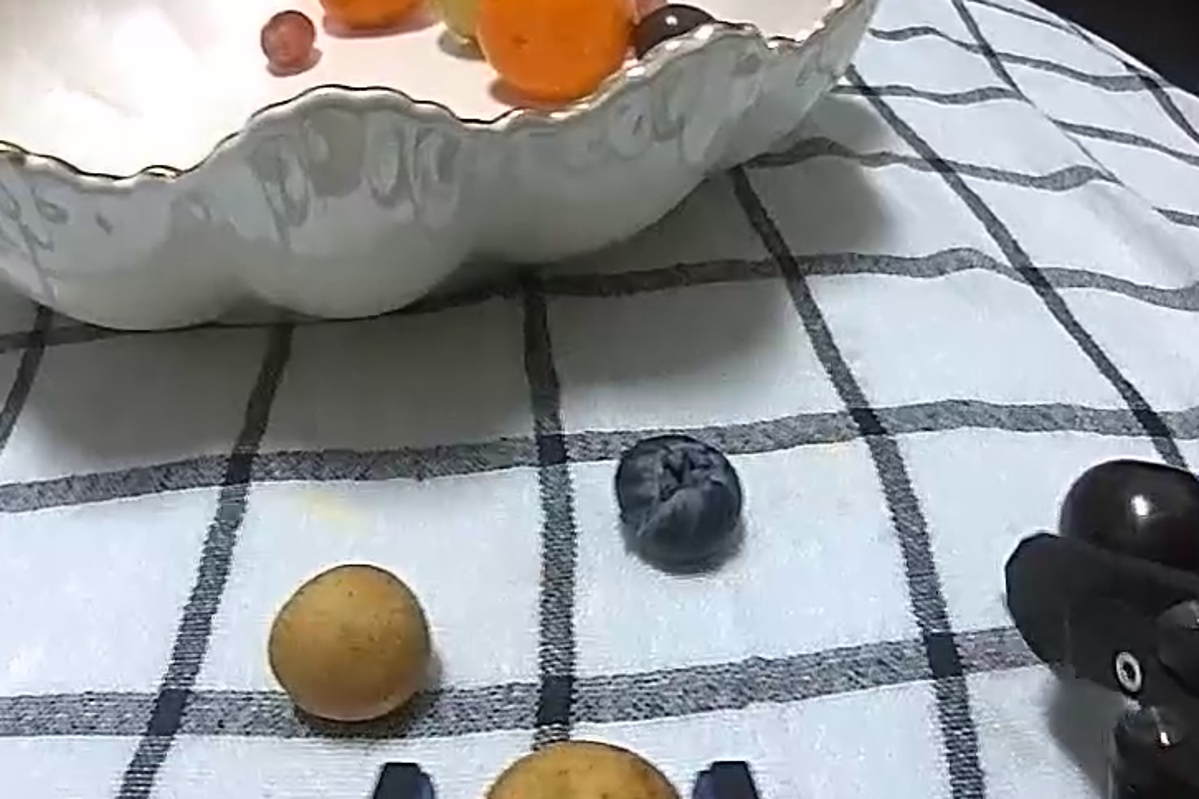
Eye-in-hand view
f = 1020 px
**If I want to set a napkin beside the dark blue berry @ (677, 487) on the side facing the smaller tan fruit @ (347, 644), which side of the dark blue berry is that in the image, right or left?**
left

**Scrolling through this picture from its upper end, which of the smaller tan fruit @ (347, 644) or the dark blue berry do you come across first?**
the dark blue berry

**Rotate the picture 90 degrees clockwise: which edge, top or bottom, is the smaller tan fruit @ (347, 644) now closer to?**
top

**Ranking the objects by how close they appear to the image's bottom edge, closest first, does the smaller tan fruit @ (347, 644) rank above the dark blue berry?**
yes

